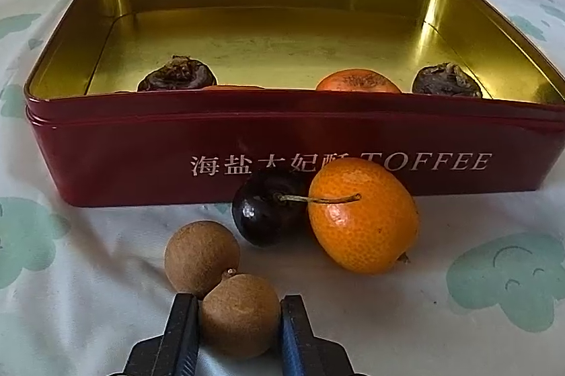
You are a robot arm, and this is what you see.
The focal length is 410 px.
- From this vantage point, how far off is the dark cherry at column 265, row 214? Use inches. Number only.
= 5.2
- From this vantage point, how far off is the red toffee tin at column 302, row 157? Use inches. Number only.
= 5.7
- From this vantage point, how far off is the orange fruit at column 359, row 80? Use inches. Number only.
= 6.3
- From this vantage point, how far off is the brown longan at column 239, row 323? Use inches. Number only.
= 4.2
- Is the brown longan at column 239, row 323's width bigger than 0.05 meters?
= no
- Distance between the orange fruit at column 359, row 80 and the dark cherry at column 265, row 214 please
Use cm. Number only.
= 7.4
